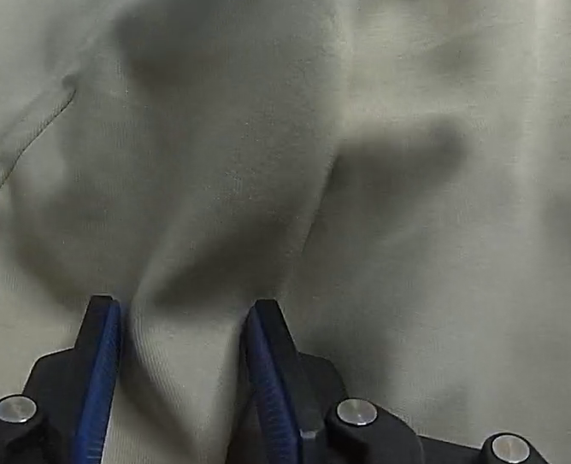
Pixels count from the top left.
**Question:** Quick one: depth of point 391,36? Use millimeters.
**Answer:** About 131 mm.

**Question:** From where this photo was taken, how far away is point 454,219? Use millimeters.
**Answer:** About 118 mm.

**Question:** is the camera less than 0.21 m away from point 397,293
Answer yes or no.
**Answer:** Yes.

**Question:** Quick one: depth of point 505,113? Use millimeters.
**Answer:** About 120 mm.

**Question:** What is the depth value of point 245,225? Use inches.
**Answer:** About 4.8 in.

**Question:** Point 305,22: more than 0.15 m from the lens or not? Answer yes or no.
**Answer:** No.

